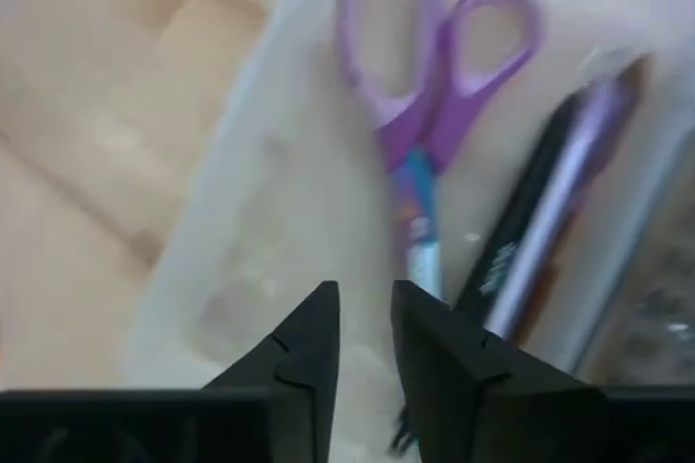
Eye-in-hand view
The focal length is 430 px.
When handing tools across in bottom-to-top image order, which of the purple-handled scissors near (420,105) or the dark pen near (516,217) passes over first?
A: the purple-handled scissors
B: the dark pen
B
In a sideways sweep starting at the far left edge of the camera view, does the gripper line up with the dark pen near (516,217) before or after its current spot?
A: after
B: before
A
Scanning the photo from top to bottom, which of the dark pen near (516,217) or the purple-handled scissors near (420,105) would you reach last?
A: the dark pen
B: the purple-handled scissors
A
To centre the dark pen near (516,217), which direction would be counterproductive to pan, left or right?
A: right
B: left
B
